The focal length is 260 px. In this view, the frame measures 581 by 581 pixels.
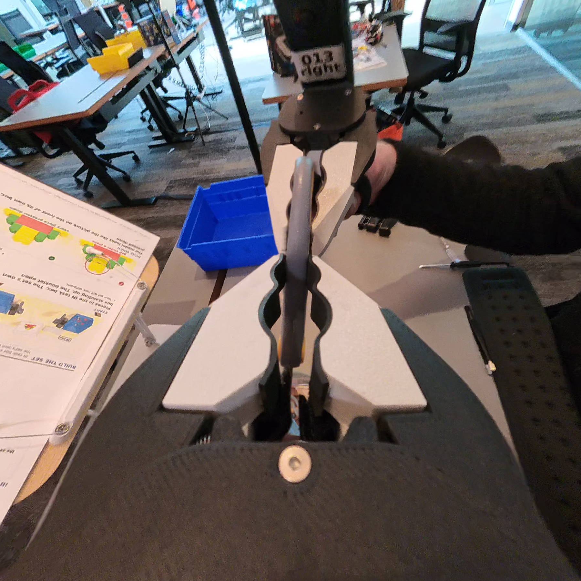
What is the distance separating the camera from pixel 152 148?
2.867 meters

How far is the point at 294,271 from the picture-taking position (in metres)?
0.129

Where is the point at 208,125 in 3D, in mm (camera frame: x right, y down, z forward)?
(-909, -1851, 2868)

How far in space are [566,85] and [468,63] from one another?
1188 millimetres

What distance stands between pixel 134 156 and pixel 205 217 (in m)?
2.784

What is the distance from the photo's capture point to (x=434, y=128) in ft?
6.064

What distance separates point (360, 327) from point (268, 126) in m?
3.077

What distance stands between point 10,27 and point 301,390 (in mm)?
8106

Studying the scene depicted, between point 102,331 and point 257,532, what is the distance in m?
0.407

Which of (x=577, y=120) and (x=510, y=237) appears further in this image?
(x=577, y=120)

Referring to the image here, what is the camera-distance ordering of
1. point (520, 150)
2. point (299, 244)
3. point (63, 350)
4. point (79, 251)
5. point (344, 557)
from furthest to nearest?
point (520, 150)
point (79, 251)
point (63, 350)
point (299, 244)
point (344, 557)

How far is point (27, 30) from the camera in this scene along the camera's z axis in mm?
4825

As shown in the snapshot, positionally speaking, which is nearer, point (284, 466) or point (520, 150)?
point (284, 466)

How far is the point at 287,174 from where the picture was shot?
0.196 meters

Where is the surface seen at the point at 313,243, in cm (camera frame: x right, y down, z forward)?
(1.6, -3.3, 17.6)

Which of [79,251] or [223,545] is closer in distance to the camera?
[223,545]

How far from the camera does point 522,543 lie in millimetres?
43

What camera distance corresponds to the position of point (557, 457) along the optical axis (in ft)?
1.030

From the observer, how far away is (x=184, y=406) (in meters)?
0.065

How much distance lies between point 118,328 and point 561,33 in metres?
4.556

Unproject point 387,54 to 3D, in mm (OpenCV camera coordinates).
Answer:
(546, -1335, 1410)

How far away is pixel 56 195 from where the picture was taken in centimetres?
39.1

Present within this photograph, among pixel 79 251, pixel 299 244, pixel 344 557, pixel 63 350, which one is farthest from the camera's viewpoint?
pixel 79 251
